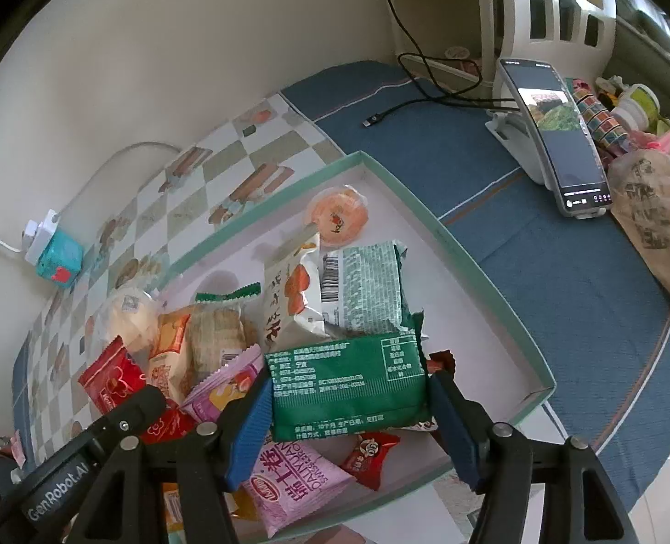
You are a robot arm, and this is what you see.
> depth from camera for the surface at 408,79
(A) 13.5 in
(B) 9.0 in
(A) 13.5 in
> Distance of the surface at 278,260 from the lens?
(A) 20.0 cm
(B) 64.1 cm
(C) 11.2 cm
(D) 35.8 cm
(A) 20.0 cm
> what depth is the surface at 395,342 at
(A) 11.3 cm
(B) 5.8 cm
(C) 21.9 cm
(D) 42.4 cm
(A) 11.3 cm
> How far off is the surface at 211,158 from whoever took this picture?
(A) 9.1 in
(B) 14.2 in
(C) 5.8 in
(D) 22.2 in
(B) 14.2 in
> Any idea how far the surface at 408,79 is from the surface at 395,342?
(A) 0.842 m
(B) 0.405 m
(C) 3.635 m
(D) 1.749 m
(B) 0.405 m
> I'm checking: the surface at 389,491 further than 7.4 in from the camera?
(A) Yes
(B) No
(B) No
